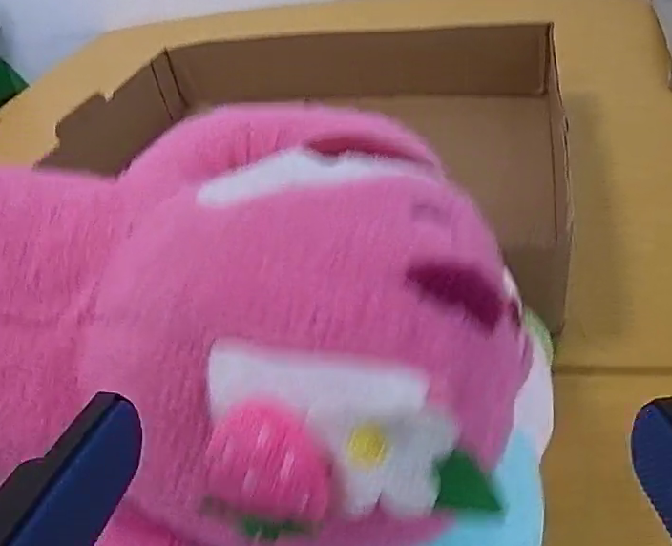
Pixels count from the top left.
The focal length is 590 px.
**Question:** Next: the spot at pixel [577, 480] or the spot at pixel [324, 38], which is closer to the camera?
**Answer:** the spot at pixel [577, 480]

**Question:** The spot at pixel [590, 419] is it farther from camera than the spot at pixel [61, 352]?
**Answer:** yes

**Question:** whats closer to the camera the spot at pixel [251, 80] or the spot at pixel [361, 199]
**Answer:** the spot at pixel [361, 199]

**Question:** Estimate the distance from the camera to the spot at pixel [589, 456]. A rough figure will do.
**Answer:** about 11 inches

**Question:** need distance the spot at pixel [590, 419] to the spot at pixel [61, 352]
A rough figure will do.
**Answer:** about 11 inches

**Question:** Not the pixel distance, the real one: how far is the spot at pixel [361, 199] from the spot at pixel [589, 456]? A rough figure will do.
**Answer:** about 9 inches

